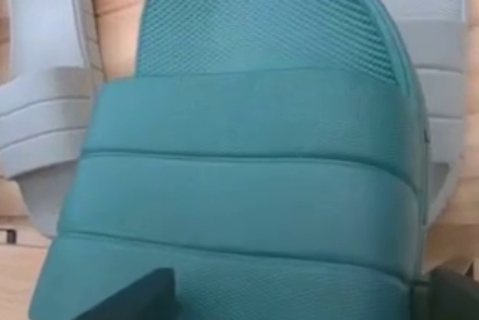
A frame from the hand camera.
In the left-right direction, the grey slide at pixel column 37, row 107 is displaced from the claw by eighteen centimetres left.
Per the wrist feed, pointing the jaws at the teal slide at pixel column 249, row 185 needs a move up.
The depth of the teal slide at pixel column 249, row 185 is twelve centimetres.
